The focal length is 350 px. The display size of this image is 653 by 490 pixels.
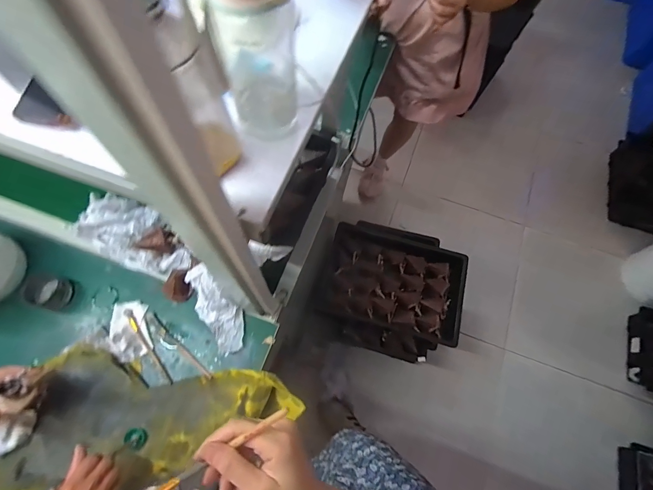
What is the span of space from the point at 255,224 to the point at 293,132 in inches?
4.94

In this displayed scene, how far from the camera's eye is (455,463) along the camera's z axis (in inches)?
50.65

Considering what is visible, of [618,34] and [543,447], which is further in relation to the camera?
[618,34]

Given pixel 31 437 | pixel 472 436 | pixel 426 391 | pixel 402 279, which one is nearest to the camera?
pixel 31 437

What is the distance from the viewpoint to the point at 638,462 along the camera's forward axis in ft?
3.68

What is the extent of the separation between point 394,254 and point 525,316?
641 mm

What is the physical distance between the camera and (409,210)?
157.5 cm

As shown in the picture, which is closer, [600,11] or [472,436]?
[472,436]

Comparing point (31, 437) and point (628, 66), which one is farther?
point (628, 66)

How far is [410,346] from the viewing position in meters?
1.08

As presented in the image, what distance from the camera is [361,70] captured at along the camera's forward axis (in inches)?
38.85

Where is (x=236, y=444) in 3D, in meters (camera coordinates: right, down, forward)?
(-0.074, 0.163, 0.283)

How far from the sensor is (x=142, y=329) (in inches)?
25.81

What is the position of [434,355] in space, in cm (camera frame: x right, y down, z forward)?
(45.5, 46.6, 146.4)

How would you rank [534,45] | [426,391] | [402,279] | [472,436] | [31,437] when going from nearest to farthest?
1. [31,437]
2. [402,279]
3. [472,436]
4. [426,391]
5. [534,45]

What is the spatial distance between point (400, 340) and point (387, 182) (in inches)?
30.30

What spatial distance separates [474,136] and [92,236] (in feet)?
5.43

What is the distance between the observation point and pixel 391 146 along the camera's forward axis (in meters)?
1.39

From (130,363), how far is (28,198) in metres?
0.57

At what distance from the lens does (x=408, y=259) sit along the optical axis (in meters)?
1.15

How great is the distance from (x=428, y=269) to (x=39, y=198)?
3.667ft

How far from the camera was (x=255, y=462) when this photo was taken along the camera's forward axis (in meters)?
0.28

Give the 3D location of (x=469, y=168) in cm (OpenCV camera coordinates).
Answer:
(68.0, -36.3, 165.1)
